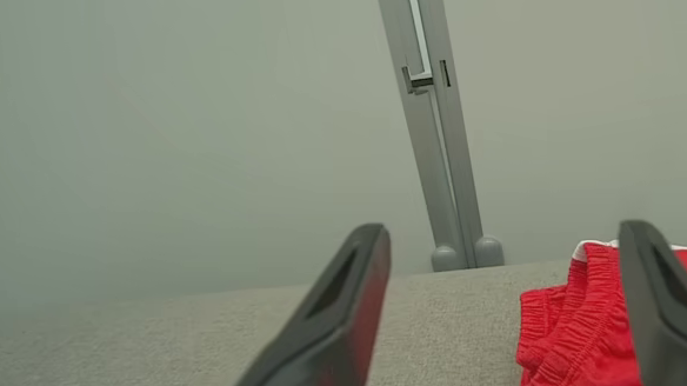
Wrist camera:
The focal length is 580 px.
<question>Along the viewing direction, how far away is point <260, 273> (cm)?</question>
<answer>86.5cm</answer>
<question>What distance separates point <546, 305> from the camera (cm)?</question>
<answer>33.0cm</answer>
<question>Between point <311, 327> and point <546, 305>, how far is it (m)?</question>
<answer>0.278m</answer>
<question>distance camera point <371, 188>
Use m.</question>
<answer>0.766m</answer>
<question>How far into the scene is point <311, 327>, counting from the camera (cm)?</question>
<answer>8.6cm</answer>
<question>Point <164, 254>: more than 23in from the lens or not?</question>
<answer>yes</answer>
